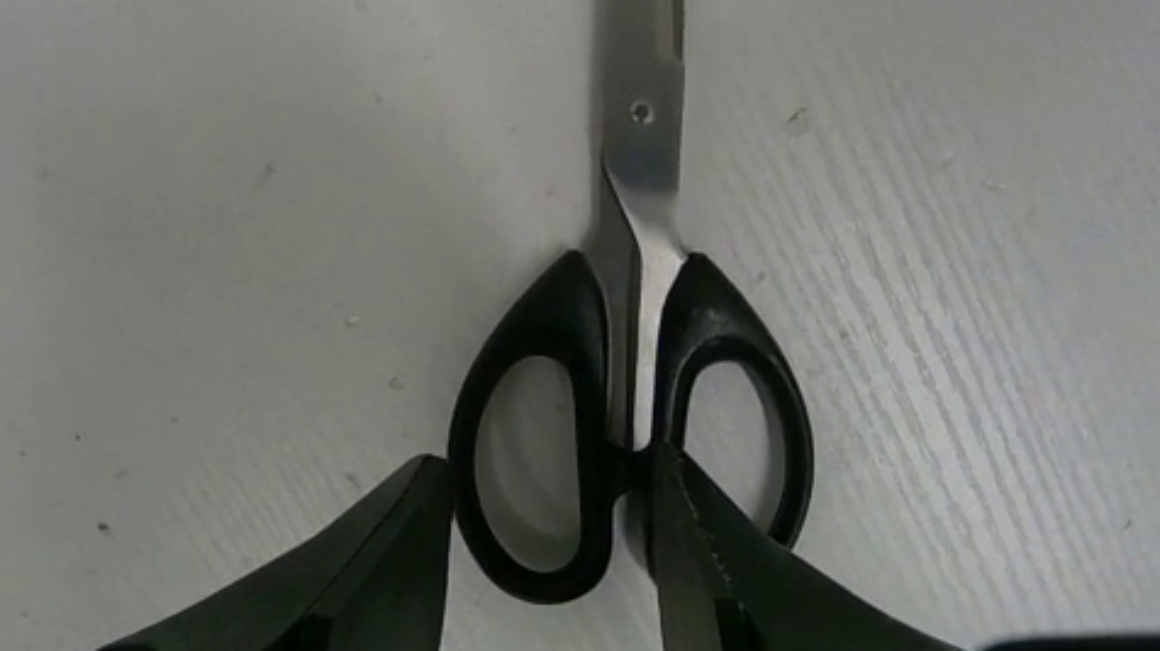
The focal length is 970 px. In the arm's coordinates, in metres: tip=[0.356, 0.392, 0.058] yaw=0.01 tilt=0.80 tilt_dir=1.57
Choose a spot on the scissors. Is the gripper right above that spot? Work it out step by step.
Scissors: pixel (637, 315)
Spot straight below the gripper: (556, 445)
Error right in the picture ≈ 0.015 m
Error up in the picture ≈ 0.023 m
Picture right, in the arm's axes = (cos(yaw), sin(yaw)) = (cos(0.01), sin(0.01)) = (1.000, 0.010)
Picture up, in the arm's axes = (-sin(yaw), cos(yaw)) = (-0.010, 1.000)
Move = error right × picture right + error up × picture up = 0.015 × (1.000, 0.010) + 0.023 × (-0.010, 1.000) = (0.015, 0.023) m
New position = tip + move = (0.356, 0.392) + (0.015, 0.023) = (0.371, 0.415) m
Distance to move = √(0.015² + 0.023²) = 0.027 m
Lined up (within 0.02 m)? 0.027 ≥ 0.02, so no
